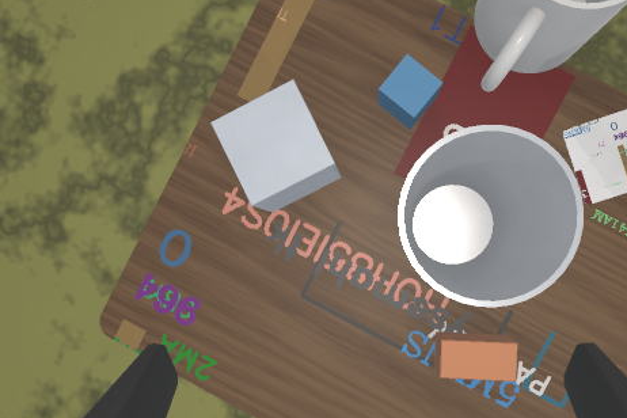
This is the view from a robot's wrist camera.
I need to line up with the point at column 221, row 204. How far sideways? (in cm) Round it. Write numbers in words.
Answer:
Ten centimetres to the left.
If we only count the gripper's forward direction, how far is the mug at column 553, row 19 from the fingertips? (in cm) Round it. Write numbers in words.
Answer:
Nineteen centimetres.
Would the tool's pointing direction hit within 3.9 centimetres of the block at column 276, row 148? Write 1 for yes and 0 for no.
Answer:
0
